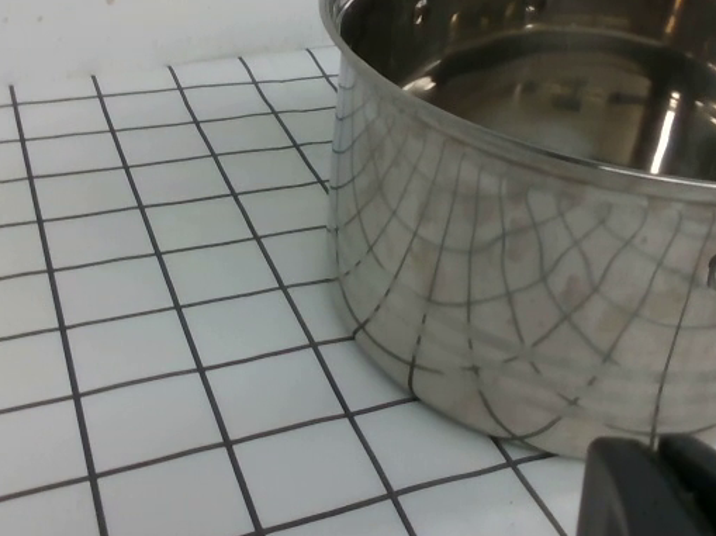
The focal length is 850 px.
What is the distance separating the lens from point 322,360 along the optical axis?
0.33 metres

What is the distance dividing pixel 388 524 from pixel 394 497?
0.035ft

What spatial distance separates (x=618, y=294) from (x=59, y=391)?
194mm

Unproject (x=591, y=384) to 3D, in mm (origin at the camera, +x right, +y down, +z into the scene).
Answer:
(74, 37, 273)

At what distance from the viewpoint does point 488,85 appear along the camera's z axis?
0.42m

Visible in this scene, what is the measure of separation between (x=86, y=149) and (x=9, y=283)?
0.11 m

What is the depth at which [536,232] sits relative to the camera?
0.804 feet

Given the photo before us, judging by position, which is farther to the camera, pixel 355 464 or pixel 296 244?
pixel 296 244

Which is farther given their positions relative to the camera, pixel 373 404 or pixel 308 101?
pixel 308 101

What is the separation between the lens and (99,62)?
495 millimetres

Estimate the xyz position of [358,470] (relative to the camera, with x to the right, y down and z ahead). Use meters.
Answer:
(0.000, 0.070, 0.291)

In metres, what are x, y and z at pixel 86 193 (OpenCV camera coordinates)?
(-0.130, -0.036, 0.403)

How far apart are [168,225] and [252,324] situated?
0.254ft

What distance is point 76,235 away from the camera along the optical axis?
0.38 metres

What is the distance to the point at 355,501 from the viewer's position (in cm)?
28.1

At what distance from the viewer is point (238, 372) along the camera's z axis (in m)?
0.32

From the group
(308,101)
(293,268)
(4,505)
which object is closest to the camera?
(4,505)

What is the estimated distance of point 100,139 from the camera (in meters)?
0.44

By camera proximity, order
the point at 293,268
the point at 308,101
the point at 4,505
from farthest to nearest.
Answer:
the point at 308,101, the point at 293,268, the point at 4,505

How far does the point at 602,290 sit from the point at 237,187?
0.730 feet

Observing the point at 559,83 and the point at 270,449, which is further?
the point at 559,83

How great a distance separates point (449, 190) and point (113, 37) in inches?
12.21

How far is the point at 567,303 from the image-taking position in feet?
0.84
